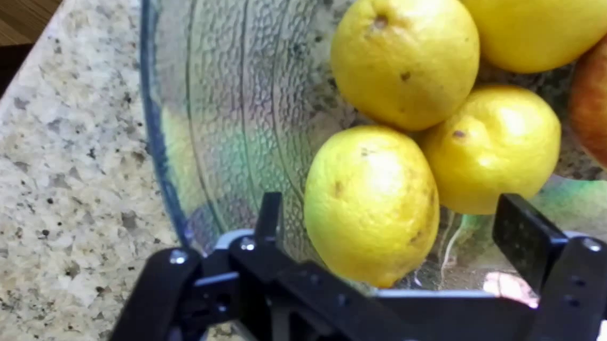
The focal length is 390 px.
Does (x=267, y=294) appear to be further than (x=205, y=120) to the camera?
No

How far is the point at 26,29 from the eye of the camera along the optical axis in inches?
43.18

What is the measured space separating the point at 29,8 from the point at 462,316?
1337mm

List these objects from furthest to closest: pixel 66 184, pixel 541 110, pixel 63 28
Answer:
pixel 66 184 → pixel 63 28 → pixel 541 110

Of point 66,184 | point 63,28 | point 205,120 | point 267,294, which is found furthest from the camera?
point 66,184

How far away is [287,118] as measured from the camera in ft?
0.695

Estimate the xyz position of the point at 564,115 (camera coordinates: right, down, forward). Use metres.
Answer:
(0.147, -0.031, 0.215)

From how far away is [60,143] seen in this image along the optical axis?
224 millimetres

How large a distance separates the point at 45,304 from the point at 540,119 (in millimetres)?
305

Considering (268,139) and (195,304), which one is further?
(268,139)

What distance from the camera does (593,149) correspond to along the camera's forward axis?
0.164 metres

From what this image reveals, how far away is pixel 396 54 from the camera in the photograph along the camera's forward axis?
0.448 feet

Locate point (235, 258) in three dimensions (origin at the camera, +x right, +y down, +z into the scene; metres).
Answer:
(-0.019, 0.025, 0.110)

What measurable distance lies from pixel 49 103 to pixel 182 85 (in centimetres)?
13.7

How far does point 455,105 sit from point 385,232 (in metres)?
0.058

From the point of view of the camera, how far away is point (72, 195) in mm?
235

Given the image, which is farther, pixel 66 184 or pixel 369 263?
pixel 66 184

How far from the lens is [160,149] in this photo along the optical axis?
0.118m

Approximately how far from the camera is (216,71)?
13.6cm

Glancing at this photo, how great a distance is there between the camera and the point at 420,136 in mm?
171

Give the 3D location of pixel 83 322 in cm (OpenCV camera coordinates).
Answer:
(-14.7, 10.2, 26.7)

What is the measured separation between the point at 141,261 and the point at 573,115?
25.0 cm

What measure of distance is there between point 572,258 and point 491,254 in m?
0.146
